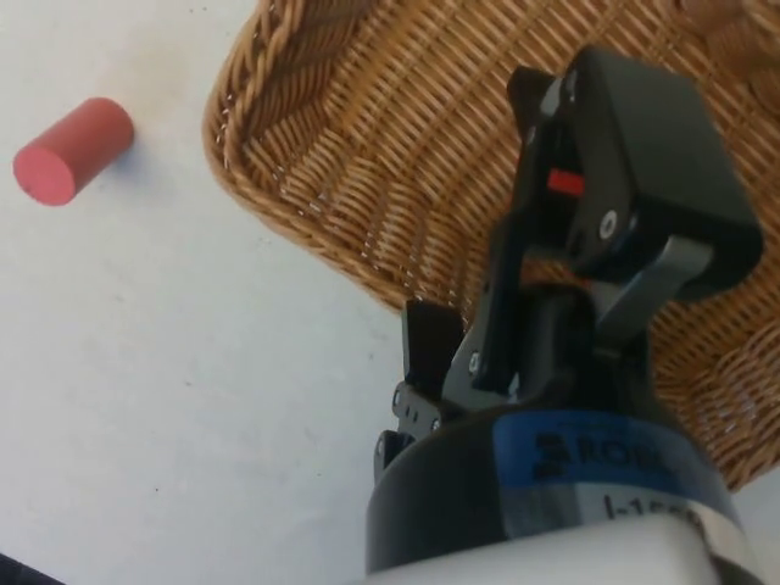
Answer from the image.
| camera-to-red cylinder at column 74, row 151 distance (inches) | 12.8 |
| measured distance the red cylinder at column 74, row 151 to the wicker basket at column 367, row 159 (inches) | 5.0 |
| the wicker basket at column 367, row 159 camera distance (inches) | 13.5 |
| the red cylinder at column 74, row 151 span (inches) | 2.5 |
